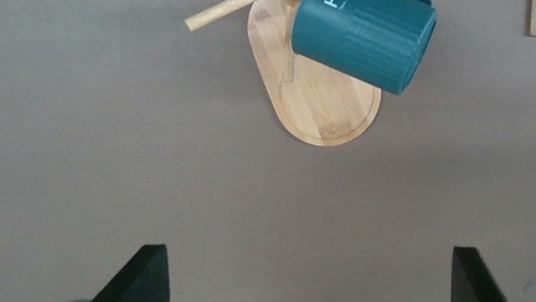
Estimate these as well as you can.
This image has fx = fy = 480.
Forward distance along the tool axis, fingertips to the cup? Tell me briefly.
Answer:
Still 20.8 centimetres.
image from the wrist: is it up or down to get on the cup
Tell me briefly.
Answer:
Up, toward the cup.
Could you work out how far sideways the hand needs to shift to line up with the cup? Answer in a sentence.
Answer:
It comes to 2.7 centimetres right.
